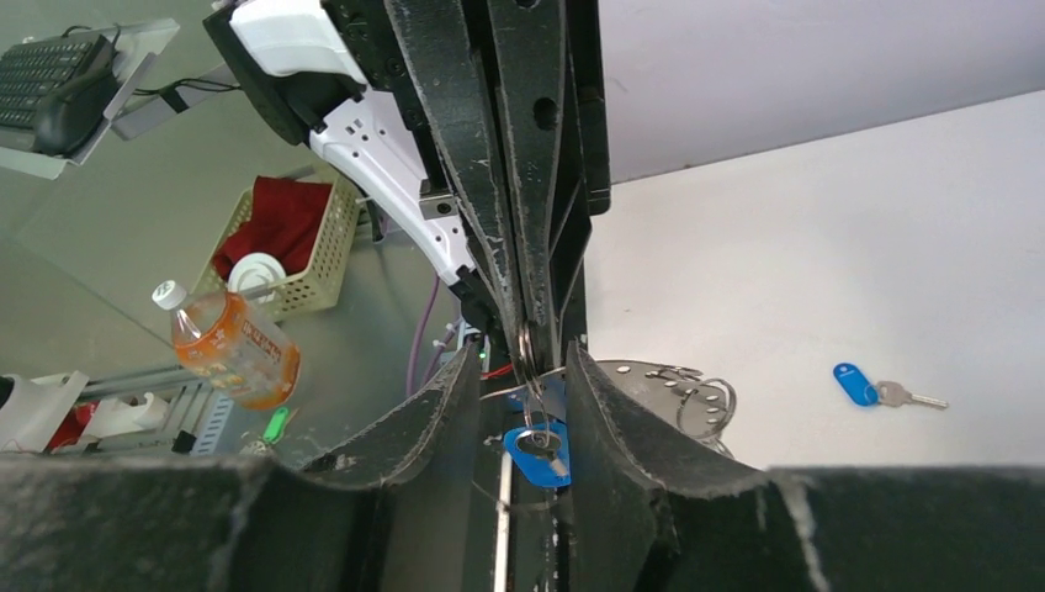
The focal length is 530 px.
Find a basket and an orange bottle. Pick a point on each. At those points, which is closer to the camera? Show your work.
Basket: pixel (306, 292), depth ≈ 75.9 cm
Orange bottle: pixel (233, 348), depth ≈ 61.5 cm
Depths: 61.5 < 75.9
Answer: orange bottle
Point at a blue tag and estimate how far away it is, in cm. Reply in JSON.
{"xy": [858, 387], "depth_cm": 48.3}
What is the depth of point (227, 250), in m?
0.825
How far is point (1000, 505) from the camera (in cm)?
3.1
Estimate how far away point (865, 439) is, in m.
0.460
